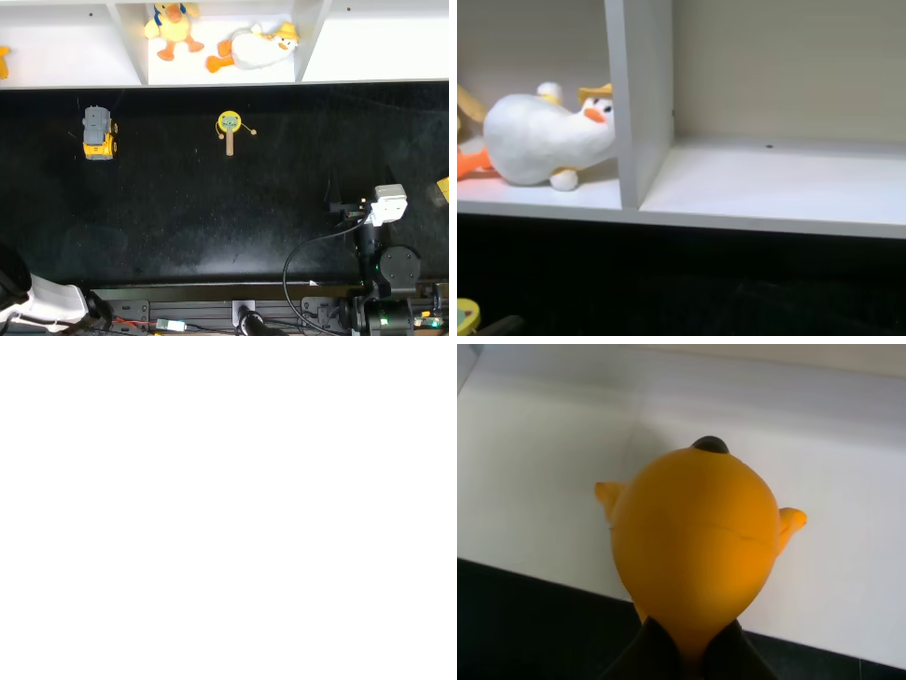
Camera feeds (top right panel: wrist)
1. need to line up on the divider at x=639, y=91, how much each way
Answer in a sentence.
Jog 0.067 metres to the left and 0.007 metres up.
2. how far till the fingertips are even with the divider at x=639, y=91
Tell me briefly.
About 0.229 metres.
